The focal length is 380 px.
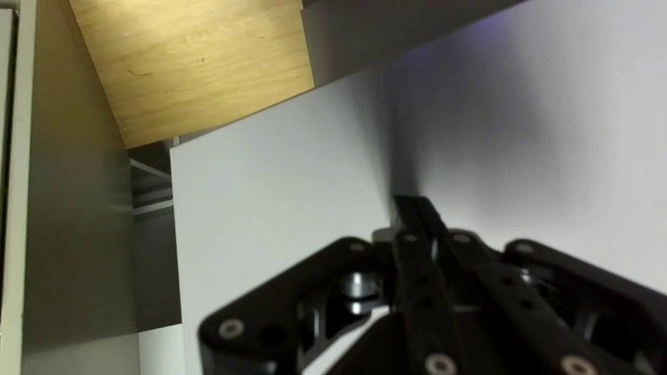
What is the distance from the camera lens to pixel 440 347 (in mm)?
72

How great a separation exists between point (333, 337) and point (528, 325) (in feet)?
0.188

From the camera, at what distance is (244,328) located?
87 mm

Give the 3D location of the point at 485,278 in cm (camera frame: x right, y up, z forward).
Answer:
(3.9, -2.3, 9.9)

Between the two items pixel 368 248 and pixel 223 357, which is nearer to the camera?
pixel 223 357

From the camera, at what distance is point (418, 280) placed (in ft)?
0.319

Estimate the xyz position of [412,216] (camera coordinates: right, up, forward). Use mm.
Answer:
(30, -11, 148)

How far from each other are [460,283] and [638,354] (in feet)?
0.143

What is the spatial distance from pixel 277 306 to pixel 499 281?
5.6cm

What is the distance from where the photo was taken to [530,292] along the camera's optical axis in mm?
93

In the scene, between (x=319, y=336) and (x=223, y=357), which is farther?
(x=319, y=336)

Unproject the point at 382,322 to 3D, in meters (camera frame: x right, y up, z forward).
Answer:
(0.011, -0.032, 0.092)

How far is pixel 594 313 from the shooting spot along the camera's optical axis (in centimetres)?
10.3

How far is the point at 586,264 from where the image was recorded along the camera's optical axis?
113 millimetres

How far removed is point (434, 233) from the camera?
139 mm

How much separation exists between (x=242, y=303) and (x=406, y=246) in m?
0.054

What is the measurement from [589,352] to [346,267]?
0.061 m

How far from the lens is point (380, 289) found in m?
0.124

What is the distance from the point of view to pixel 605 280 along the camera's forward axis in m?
0.104

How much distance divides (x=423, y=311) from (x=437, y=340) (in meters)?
0.011
